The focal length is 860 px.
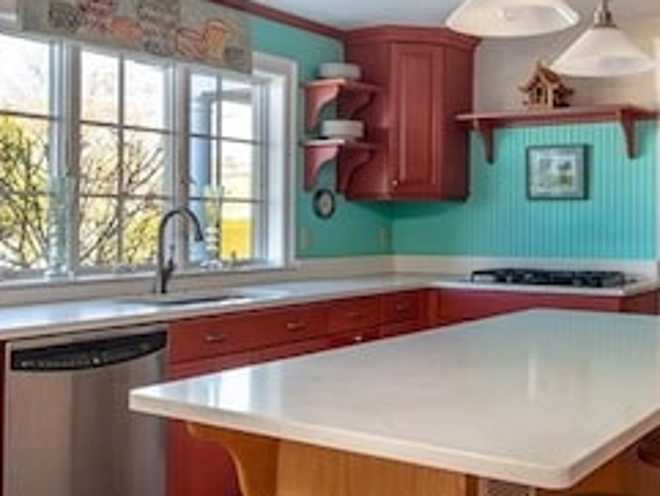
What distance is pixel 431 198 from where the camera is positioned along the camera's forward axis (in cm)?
473

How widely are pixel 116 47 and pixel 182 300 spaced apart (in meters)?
1.07

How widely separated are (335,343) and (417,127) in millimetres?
1421

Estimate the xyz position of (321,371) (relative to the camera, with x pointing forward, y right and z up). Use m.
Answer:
(1.88, -0.01, -0.27)

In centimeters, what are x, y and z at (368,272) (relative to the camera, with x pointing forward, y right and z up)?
(506, 24, -14)

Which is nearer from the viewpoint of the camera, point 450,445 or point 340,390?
point 450,445

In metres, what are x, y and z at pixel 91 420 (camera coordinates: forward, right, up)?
(2.78, -0.74, -0.54)

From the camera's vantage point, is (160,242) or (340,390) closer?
(340,390)

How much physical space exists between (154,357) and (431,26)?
2.59 metres

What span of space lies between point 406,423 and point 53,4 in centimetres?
257

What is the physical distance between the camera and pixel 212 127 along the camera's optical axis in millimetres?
4215

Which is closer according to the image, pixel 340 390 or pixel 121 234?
pixel 340 390

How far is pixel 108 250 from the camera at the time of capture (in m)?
3.70

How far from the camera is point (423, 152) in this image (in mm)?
4693

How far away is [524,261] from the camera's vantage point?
4783 millimetres

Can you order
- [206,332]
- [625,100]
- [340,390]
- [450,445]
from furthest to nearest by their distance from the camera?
[625,100]
[206,332]
[340,390]
[450,445]

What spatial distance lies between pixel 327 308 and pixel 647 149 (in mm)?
1926

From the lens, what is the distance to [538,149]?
4.73 metres

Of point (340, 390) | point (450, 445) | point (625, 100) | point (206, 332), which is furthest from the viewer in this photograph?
point (625, 100)

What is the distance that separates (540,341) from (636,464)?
53 centimetres

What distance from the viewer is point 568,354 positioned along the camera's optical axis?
2.12 m

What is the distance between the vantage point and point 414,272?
5175mm

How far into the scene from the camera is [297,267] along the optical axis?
4563 millimetres
